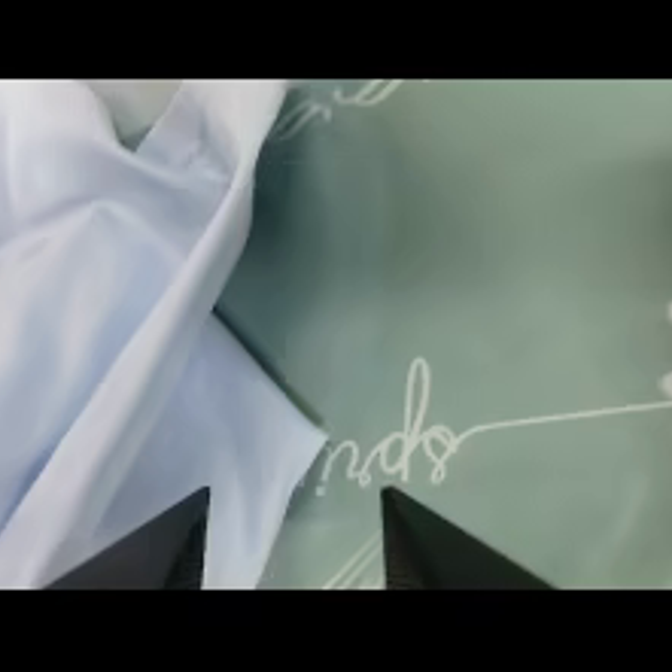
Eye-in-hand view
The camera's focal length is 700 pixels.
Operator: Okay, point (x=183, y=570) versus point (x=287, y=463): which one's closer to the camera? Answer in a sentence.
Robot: Point (x=183, y=570) is nearer the lens.
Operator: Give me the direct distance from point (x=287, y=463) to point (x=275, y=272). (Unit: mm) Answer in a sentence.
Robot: I'd say 75 mm.
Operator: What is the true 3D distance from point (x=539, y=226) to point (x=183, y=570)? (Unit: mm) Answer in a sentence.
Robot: I get 145 mm.
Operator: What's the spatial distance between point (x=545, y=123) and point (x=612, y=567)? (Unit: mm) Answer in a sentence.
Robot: That's roughly 142 mm.
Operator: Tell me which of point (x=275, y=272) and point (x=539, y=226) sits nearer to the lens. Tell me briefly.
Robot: Going with point (x=539, y=226).
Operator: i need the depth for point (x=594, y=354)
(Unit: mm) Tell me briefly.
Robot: 221 mm.
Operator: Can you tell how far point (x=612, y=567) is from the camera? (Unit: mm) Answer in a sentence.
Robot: It's 232 mm away.
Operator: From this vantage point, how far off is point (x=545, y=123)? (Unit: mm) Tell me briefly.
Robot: 212 mm, roughly.
